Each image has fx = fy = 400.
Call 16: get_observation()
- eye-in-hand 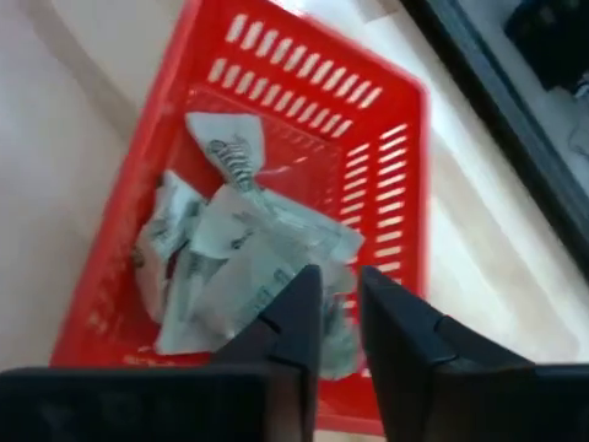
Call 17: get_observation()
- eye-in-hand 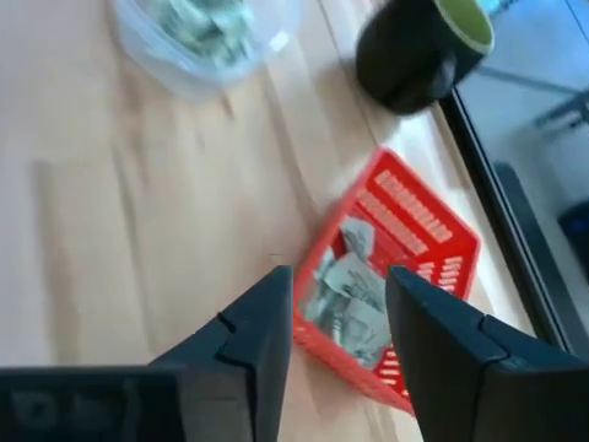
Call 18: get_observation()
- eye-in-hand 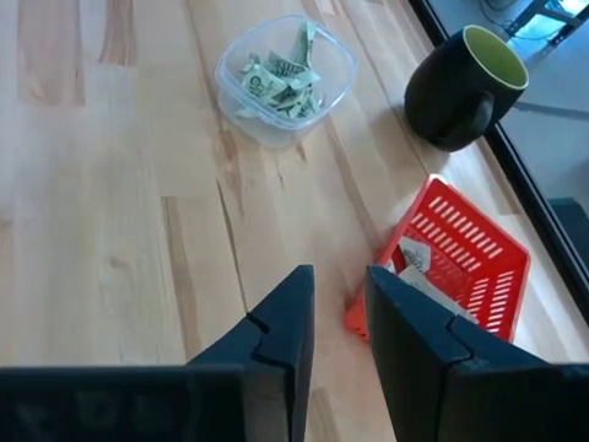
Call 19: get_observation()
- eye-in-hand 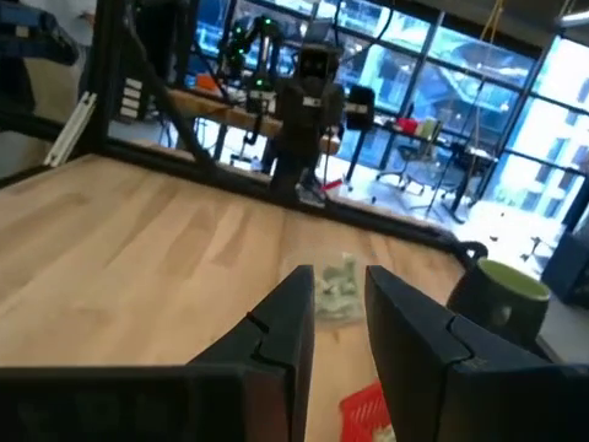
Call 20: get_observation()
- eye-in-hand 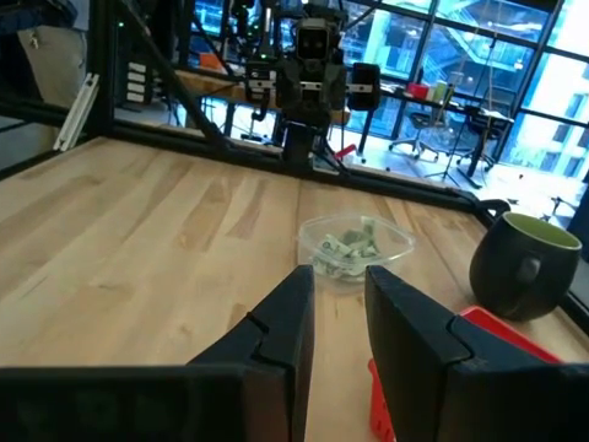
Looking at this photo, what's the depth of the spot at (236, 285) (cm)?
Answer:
40.7 cm
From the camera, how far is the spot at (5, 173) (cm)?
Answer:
52.3 cm
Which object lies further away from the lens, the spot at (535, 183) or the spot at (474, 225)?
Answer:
The spot at (535, 183)
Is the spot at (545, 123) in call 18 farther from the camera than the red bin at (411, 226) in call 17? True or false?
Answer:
True
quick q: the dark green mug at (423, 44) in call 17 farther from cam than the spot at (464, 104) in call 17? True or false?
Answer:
False
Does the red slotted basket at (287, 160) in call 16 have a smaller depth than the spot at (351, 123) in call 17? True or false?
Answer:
True
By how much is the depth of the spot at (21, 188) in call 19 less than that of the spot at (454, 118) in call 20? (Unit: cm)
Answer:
373.2 cm
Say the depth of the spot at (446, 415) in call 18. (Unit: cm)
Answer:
6.4 cm
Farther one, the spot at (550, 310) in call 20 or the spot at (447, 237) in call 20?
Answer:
The spot at (447, 237) in call 20
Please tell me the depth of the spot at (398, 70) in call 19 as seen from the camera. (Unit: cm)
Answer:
438.6 cm
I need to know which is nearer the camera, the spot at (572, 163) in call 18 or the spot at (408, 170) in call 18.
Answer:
The spot at (408, 170) in call 18
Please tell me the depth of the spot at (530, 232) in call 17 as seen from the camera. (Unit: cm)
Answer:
209.9 cm
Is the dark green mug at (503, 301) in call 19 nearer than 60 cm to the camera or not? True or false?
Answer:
True
